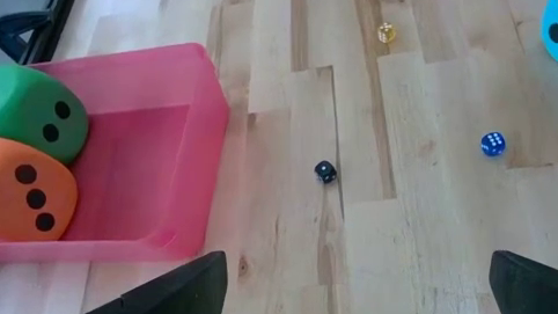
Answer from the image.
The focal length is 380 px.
Prompt: Should the hand be moved left or right to match up with the orange die @ (14, 184)?
Response: Left.

Prompt: How far should you strafe to line up with the bright green die @ (14, 104) (m)? A rough figure will do.
Response: Left: 0.28 m.

Prompt: Report the distance the bright green die @ (14, 104) lies ahead of the fingertips along the gripper's heading. Answer in m. A rough figure will do.
Response: 0.23 m.

Prompt: If I want the jaws centered on the bright green die @ (14, 104) vertically in the wrist view, how far up or down do I go (m)? A rough figure will do.
Response: Up: 0.02 m.

Prompt: Along the approach axis only, how far from the fingertips to the orange die @ (14, 184) (m)? A rough figure will do.
Response: 0.19 m.

